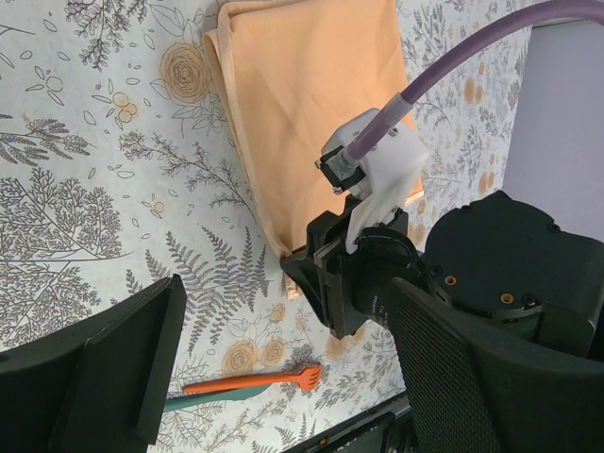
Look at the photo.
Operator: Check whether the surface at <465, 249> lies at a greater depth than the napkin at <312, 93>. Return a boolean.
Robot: False
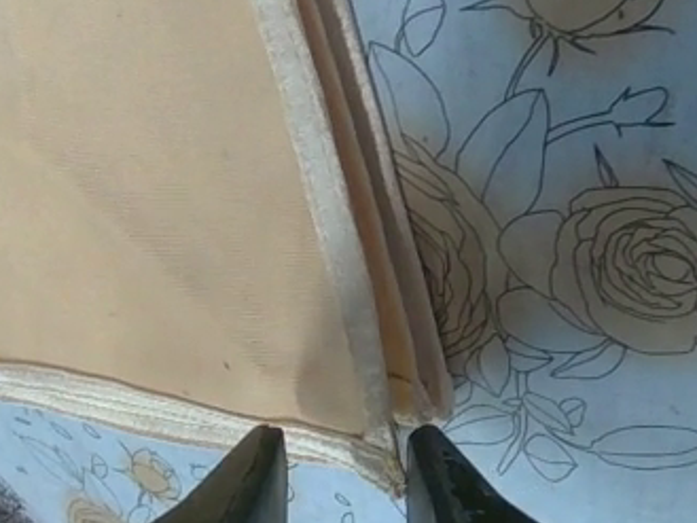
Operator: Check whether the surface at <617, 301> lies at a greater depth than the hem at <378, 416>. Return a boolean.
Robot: False
